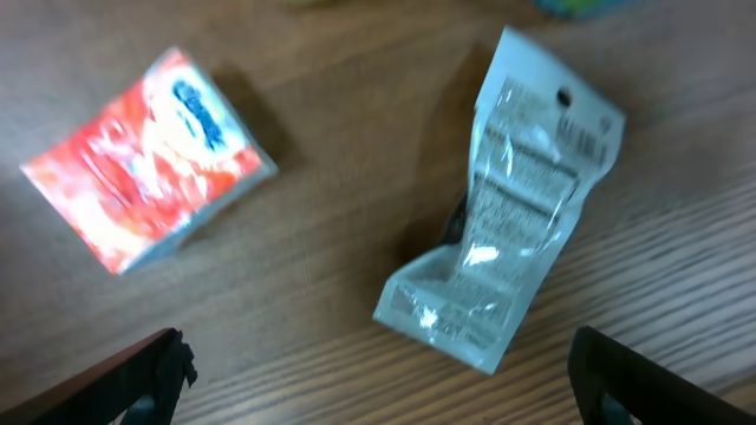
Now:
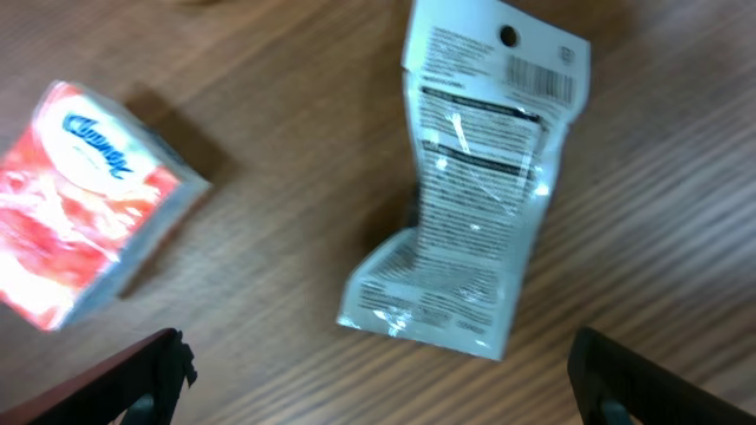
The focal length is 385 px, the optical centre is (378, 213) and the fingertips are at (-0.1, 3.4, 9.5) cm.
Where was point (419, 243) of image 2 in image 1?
[455, 260]
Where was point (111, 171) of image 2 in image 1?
[206, 142]
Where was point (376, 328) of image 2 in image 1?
[402, 328]
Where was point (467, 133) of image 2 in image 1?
[514, 174]
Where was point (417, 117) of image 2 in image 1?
[476, 151]
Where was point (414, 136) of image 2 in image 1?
[471, 167]
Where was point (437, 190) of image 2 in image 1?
[481, 218]
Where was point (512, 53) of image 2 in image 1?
[564, 113]
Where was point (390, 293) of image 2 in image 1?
[419, 299]
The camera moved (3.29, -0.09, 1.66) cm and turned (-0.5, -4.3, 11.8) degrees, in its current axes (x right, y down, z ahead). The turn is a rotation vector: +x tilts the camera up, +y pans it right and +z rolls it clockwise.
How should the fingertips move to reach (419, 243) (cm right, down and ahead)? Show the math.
In image 1: (455, 260)
Lens distortion: small
With the camera's turn undone = (455, 260) rotated by (0.5, 4.3, -11.8) degrees = (493, 237)
Disparity in x = 493 - 419 = 74 px
Pixels from centre = 493 - 378 = 115 px
Depth = (focal length * move right - pixels from centre * move ahead) / disparity = (385 * 3.29 - 115 * 1.66) / 74 = (1266.65 - 190.9) / 74 = 1075.75 / 74 = 14.5 cm
Right of the camera = (x - centre x) * depth / focal length = (419 - 378) * 14.5 / 385 = 1.5 cm
Down from the camera = (y - centre y) * depth / focal length = (243 - 213) * 14.5 / 385 = 1.1 cm
From the fingertips = (right, down, depth) - fingertips = (1.5, 1.1, 14.5) - (-0.1, 3.4, 9.5) = (1.6, -2.3, 5.0) cm
Between the fingers? no
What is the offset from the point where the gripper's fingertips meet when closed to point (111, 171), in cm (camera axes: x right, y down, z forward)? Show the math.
In image 1: (206, 142)
Lens distortion: small
With the camera's turn undone = (206, 142) rotated by (0.5, 4.3, -11.8) degrees = (228, 174)
Disparity in x = 228 - 111 = 117 px
Pixels from centre = 228 - 378 = -150 px
Depth = (focal length * move right - pixels from centre * move ahead) / disparity = (385 * 3.29 - (-150) * 1.66) / 117 = (1266.65 - (-249)) / 117 = 1515.65 / 117 = 13.0 cm
Right of the camera = (x - centre x) * depth / focal length = (111 - 378) * 13.0 / 385 = -9.0 cm
Down from the camera = (y - centre y) * depth / focal length = (171 - 213) * 13.0 / 385 = -1.4 cm
From the fingertips = (right, down, depth) - fingertips = (-9.0, -1.4, 13.0) - (-0.1, 3.4, 9.5) = (-8.9, -4.8, 3.5) cm
Between the fingers? no
